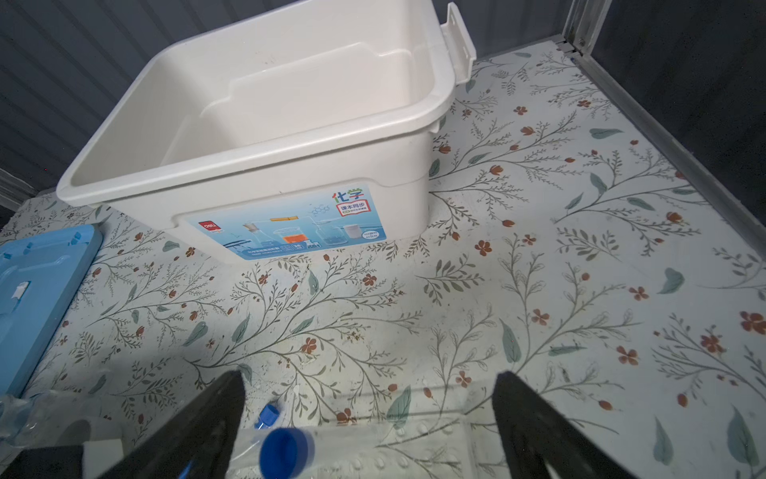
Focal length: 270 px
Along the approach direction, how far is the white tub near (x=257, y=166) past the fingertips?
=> 0.121 m.
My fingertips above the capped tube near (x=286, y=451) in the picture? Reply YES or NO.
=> YES.
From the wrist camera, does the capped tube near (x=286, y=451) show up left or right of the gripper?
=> Left.
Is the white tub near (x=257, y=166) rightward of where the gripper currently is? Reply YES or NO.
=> NO.
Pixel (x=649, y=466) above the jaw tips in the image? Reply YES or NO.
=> NO.
